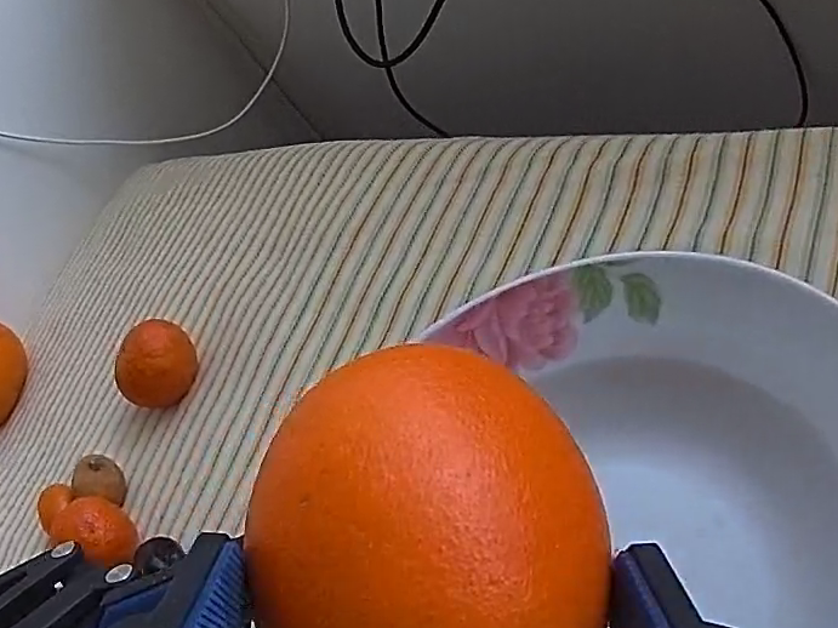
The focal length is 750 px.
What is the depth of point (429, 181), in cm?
30.5
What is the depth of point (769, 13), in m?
0.325
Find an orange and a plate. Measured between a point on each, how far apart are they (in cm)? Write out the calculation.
Orange: at (425, 515), depth ≈ 10.0 cm
Plate: at (754, 433), depth ≈ 16.7 cm
Difference across the image ≈ 8.0 cm
Depth difference = 16.7 - 10.0 = 6.7 cm
Total distance = √(difference across the image² + depth difference²) = √(8.0² + 6.7²) = 10.4 cm
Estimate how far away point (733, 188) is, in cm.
22.5
